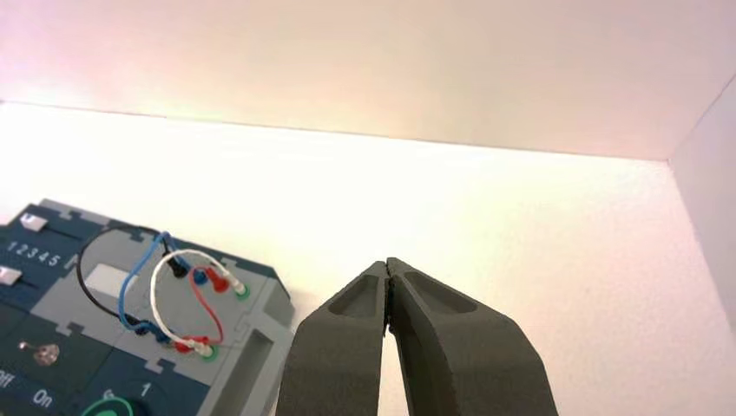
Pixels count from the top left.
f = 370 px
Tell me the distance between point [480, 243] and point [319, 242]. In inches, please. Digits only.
7.7
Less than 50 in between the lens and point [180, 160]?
yes
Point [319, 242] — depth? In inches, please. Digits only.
18.1
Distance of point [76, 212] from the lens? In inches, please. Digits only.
15.8
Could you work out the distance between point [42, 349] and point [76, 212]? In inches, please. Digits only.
6.0
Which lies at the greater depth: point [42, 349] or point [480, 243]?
point [480, 243]
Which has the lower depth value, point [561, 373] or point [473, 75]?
point [561, 373]
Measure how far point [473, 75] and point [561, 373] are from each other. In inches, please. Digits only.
13.6
